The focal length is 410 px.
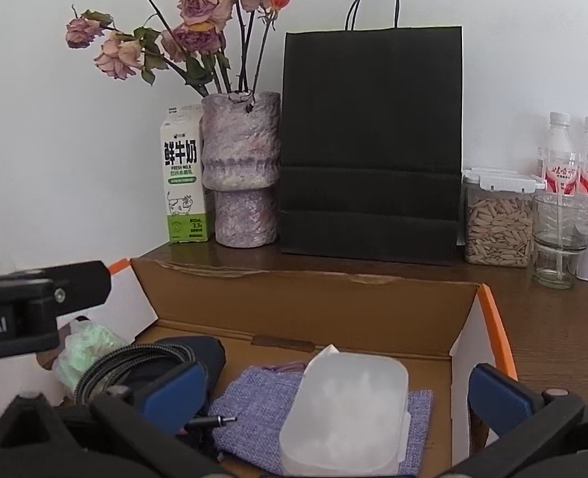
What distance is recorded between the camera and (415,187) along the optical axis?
1.709 feet

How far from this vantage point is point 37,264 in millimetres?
1038

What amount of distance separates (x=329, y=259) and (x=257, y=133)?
21.3 centimetres

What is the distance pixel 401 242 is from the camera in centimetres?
54.6

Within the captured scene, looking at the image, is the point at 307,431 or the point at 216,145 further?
the point at 216,145

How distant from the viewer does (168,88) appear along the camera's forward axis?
738 millimetres

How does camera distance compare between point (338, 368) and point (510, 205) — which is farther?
point (510, 205)

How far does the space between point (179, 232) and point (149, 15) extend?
18.30 inches

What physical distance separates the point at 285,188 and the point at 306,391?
0.453m

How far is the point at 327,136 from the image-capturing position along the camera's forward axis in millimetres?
552

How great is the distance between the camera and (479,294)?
0.894ft

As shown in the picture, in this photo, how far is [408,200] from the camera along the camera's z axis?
529mm

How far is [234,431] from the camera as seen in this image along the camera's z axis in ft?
0.763

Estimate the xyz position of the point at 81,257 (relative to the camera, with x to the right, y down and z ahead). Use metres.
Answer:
(-0.554, 0.038, 0.950)

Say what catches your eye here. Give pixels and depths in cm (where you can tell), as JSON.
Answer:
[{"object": "open cardboard box", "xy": [315, 306], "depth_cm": 33.3}, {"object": "translucent plastic case", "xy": [346, 415], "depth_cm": 14.0}, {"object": "glass tumbler", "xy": [562, 235]}, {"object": "purple woven pouch", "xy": [256, 402], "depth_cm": 26.2}]

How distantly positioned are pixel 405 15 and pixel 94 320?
1.965ft

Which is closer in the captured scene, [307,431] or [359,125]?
[307,431]

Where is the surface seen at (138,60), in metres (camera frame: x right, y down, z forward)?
(-0.240, -0.271, 0.541)
